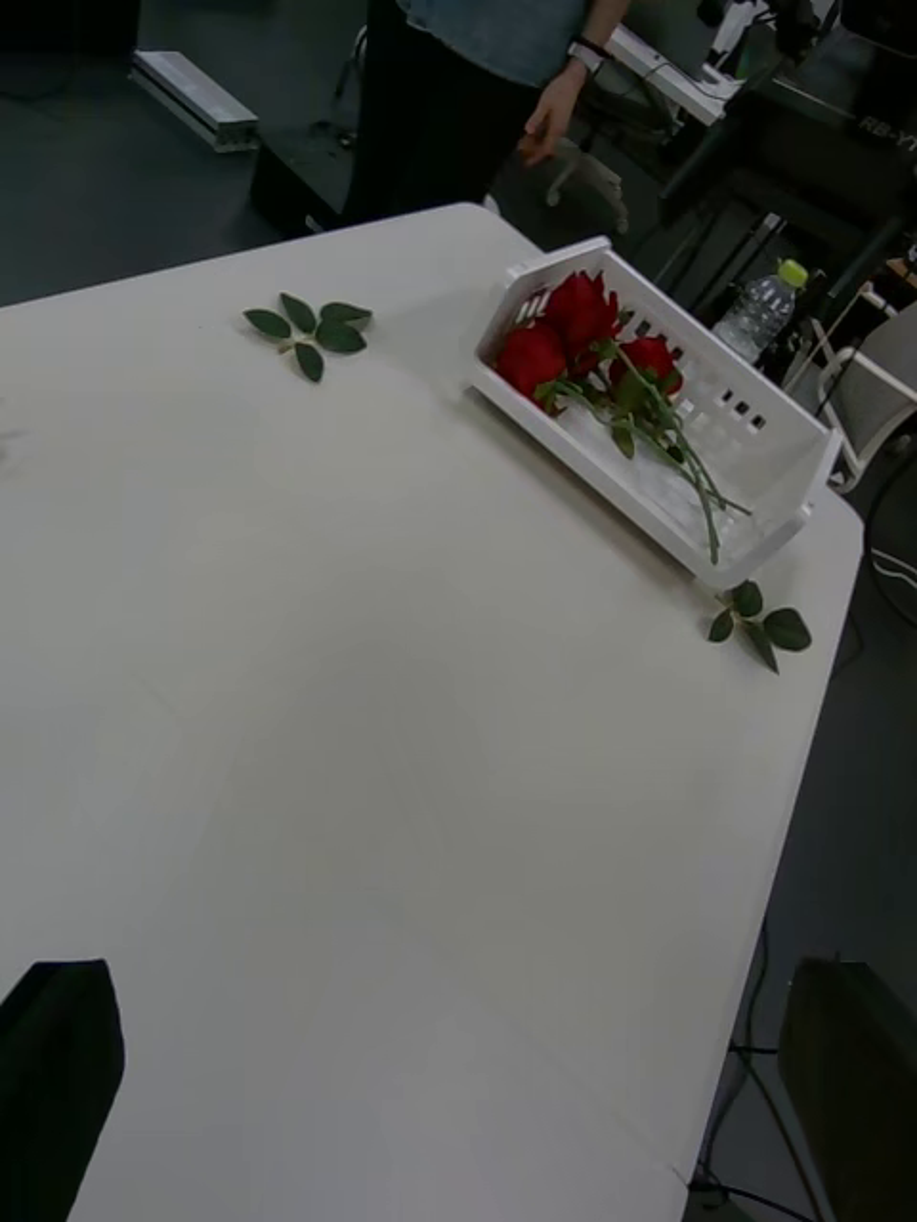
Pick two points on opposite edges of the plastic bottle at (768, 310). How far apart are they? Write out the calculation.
True size ~ 6.9 cm
Edges: (743, 289), (786, 324)
Size in the image = sqrt((786 - 743)**2 + (324 - 289)**2) = 55 px
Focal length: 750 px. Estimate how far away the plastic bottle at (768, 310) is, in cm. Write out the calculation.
Distance from the camera = focal length * true size / size in the image = 750 * 6.9 / 55 = 94.1 cm
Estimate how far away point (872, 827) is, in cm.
188.6
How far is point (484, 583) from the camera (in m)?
0.618
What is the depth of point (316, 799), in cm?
44.6
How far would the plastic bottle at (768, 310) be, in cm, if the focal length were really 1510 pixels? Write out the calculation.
Distance from the camera = focal length * true size / size in the image = 1510 * 6.9 / 55 = 189.4 cm
